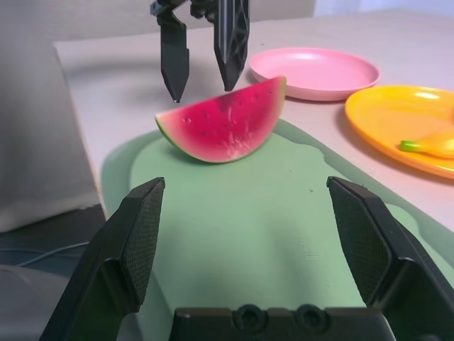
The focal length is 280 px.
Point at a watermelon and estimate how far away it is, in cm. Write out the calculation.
Location: (221, 129)
Edge pixels: (219, 96), (239, 159)
Size in the image = sqrt((239 - 219)**2 + (159 - 96)**2) = 66 px
True size ~ 5.9 cm
Depth = focal length * true size / size in the image = 280 * 5.9 / 66 = 25.0 cm
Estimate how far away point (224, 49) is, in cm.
23.5
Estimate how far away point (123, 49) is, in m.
0.511
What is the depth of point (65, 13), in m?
0.769
